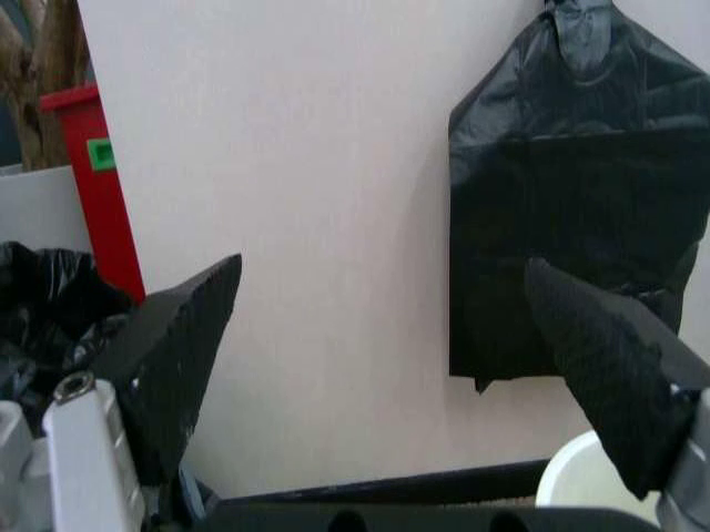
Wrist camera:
bag visible: yes
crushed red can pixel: can't see any crushed red can
distance from camera to the point at (x=290, y=443): 56 centimetres
depth at the point at (x=439, y=87): 46 centimetres
white bucket (x, y): (x=571, y=483)
